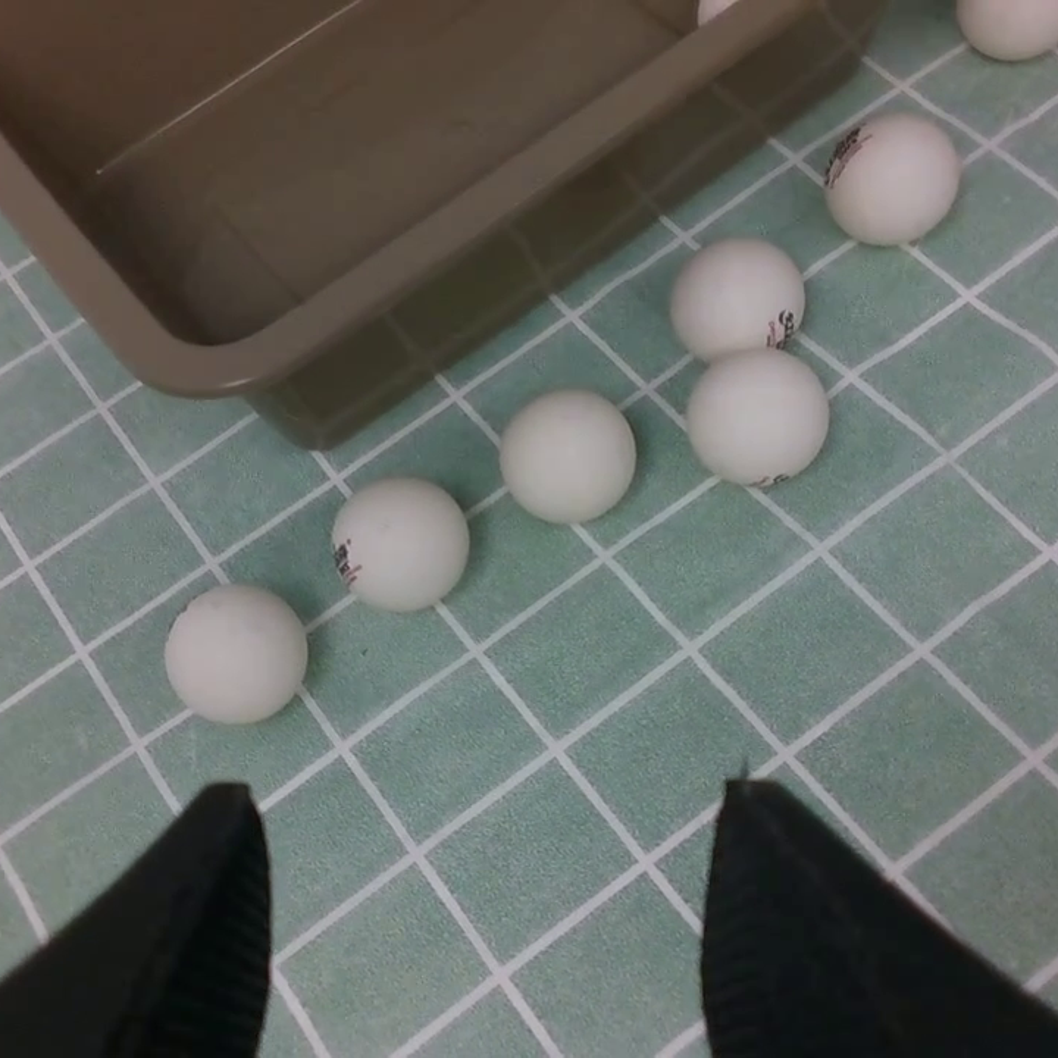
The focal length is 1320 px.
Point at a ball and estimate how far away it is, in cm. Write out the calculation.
Location: (754, 406)
Opposite edges: (686, 418), (829, 418)
Size in pixels = 829 - 686 = 143 px
Physical size: about 4.0 cm
Distance from the camera = focal length * physical size / size in pixels = 1320 * 4.0 / 143 = 36.9 cm
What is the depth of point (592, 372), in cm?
42.7
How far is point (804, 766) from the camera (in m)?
0.35
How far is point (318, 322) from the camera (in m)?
0.34
